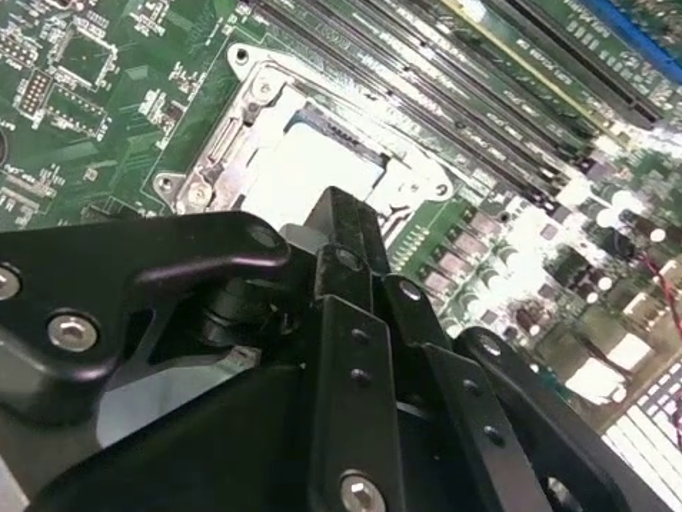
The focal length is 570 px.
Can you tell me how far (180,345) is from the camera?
0.103 meters

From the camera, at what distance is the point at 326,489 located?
2.43 inches

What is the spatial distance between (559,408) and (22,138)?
198mm

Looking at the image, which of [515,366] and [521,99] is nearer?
[515,366]

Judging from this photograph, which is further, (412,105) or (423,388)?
(412,105)

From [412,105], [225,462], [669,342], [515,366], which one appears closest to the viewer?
[225,462]

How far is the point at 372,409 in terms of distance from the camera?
0.256 feet

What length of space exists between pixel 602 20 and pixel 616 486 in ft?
0.607

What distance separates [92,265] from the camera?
80mm

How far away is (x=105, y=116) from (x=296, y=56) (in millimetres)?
74

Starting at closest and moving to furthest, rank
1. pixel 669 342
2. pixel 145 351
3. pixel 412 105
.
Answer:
pixel 145 351 → pixel 412 105 → pixel 669 342

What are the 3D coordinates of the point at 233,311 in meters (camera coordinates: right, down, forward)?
(-0.020, 0.010, 0.107)

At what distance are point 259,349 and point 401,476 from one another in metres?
0.050

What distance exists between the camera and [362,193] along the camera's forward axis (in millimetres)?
225

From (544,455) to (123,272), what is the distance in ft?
0.256

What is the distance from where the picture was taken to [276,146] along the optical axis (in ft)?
0.692

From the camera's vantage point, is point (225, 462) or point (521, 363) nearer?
point (225, 462)

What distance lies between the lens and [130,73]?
0.199m

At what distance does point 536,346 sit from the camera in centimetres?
27.8

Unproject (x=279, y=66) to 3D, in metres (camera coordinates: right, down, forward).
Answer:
(-0.022, -0.068, 0.202)

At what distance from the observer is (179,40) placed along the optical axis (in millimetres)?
197

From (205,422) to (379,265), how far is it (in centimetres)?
7.2

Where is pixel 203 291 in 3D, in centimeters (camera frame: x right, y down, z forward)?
(-2.5, 0.6, 10.3)
